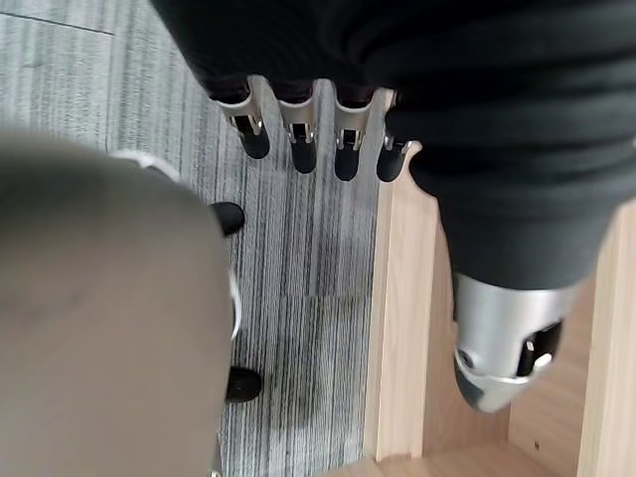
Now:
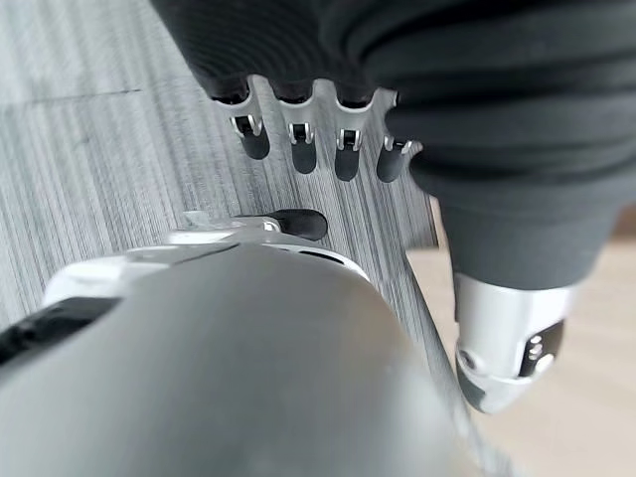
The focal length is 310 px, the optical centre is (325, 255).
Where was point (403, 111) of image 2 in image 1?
on the gripper
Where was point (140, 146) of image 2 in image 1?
[92, 88]
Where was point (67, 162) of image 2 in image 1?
[9, 80]
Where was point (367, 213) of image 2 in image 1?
[311, 227]
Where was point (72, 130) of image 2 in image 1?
[26, 51]
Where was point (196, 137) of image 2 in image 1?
[155, 98]
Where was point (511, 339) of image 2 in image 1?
on the gripper
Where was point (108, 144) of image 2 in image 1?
[59, 76]
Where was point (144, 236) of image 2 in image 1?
hidden
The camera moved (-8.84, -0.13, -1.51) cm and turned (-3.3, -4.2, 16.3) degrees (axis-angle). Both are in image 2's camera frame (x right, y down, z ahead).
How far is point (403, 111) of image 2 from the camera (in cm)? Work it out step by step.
Same point in image 1: it moves with the camera, so can't triangulate
Estimated depth: about 6.2 cm
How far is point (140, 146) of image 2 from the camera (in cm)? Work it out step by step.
Same point in image 1: (92, 88)
Lens distortion: small
With the camera's turn undone = (92, 88) rotated by (3.3, 4.2, -16.3) degrees = (82, 142)
Parallax in x = 82 - 140 = -58 px
Pixels from centre = 82 - 325 = -243 px
Depth = (focal length * move right - pixels from centre * move ahead) / parallax = (310 * (-8.84) - (-243) * (-1.51)) / (-58) = (-2740.4 - 366.93) / (-58) = -3107.33 / (-58) = 53.6 cm
